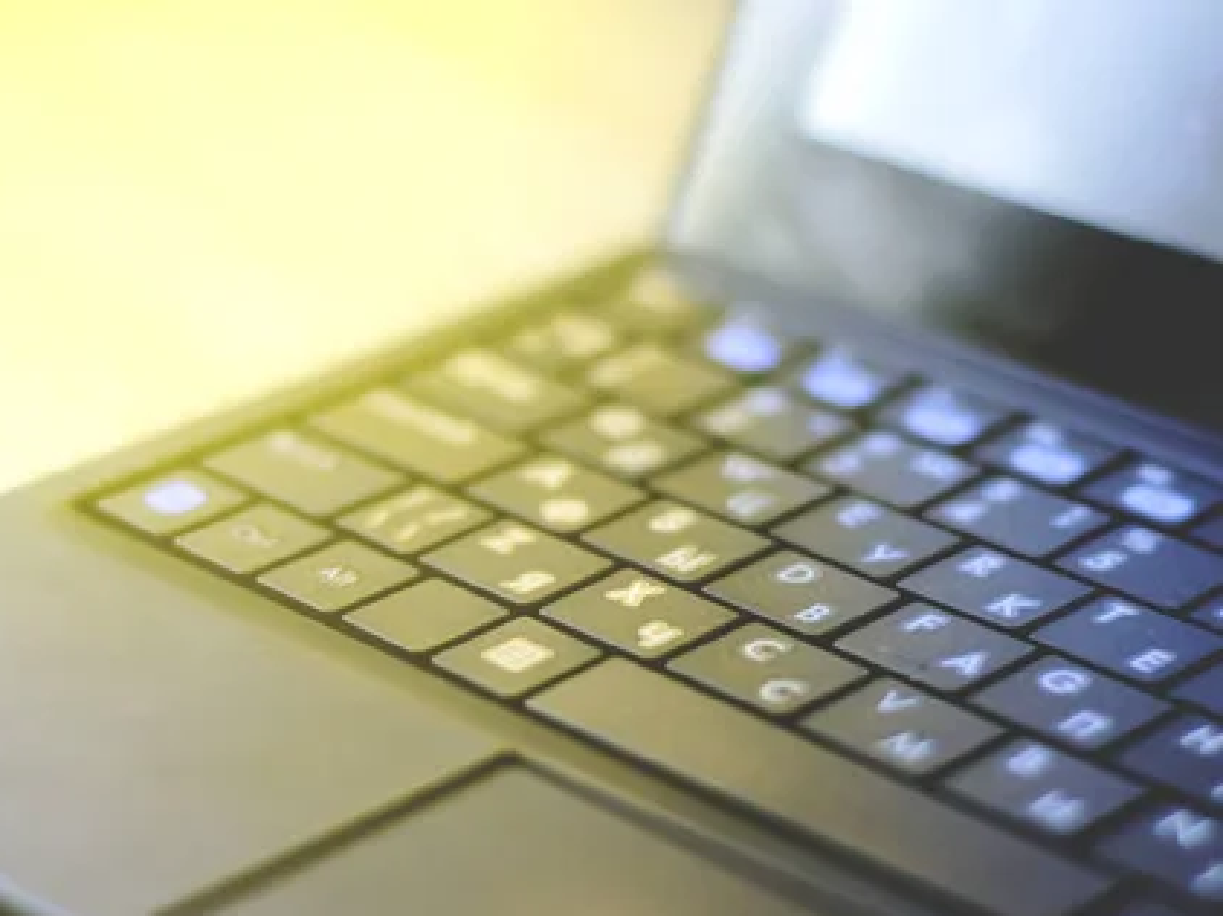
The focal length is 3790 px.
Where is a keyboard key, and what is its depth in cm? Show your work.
Pixel: (818, 795)
Edge pixels: (557, 685), (1085, 905)
Size in pixels = √((1085 - 557)² + (905 - 685)²) = 572 px
Physical size ≈ 6.4 cm
Depth = focal length · physical size / size in pixels = 3790 · 6.4 / 572 = 42.4 cm
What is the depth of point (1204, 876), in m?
0.413
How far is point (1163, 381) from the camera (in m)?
0.512
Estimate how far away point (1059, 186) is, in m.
0.527
